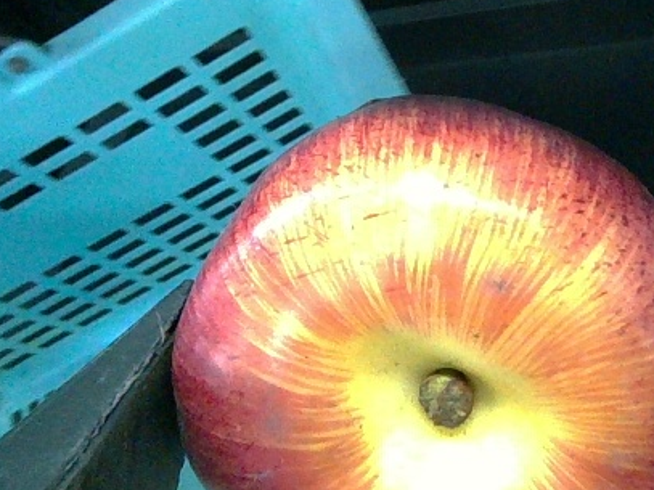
If the gripper were to line up with the basket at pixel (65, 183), would it shift left or right? Left, judging by the image.
what is distance of the basket to the camera
[inches] The basket sits about 11.6 in away.
